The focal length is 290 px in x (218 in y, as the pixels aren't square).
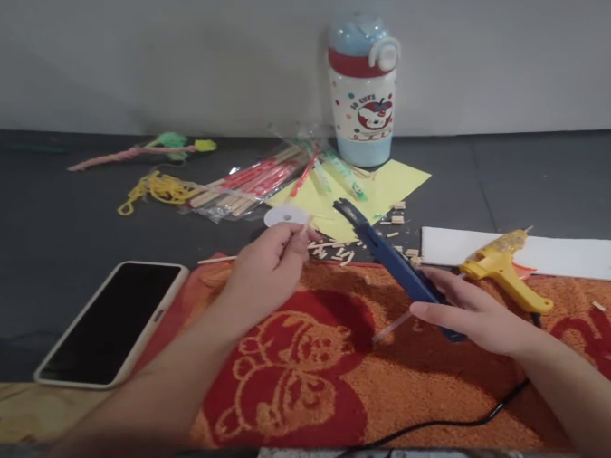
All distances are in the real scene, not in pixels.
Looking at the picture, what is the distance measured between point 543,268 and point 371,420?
286mm

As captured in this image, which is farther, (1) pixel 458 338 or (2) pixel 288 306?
(2) pixel 288 306

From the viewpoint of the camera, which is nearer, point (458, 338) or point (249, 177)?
point (458, 338)

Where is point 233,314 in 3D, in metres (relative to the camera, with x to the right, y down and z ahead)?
(-0.055, 0.091, 0.238)

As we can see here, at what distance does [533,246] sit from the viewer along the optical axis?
290 millimetres

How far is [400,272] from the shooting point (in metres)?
0.222

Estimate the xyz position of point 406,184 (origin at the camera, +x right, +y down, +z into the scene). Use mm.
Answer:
(150, -87, 420)

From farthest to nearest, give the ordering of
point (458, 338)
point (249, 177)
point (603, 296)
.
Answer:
point (249, 177) → point (603, 296) → point (458, 338)

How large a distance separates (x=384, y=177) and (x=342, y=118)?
11.4 centimetres

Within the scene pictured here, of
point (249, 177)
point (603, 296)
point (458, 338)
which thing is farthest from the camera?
point (249, 177)

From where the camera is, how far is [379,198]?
40.7 centimetres

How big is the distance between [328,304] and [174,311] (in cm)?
17.0

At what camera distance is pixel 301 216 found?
358 mm

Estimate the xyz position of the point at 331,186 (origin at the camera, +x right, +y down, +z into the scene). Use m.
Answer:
(0.040, -0.078, 0.427)

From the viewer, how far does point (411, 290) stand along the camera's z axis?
0.215 metres

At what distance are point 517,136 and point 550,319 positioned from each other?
41.7cm

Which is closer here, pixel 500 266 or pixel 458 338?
pixel 458 338

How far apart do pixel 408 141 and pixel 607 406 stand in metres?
0.518

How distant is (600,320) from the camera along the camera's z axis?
8.94 inches

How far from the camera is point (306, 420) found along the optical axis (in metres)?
0.238

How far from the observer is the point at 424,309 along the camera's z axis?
194 millimetres

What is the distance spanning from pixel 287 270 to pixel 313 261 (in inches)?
4.27

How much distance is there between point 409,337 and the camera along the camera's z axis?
0.861ft
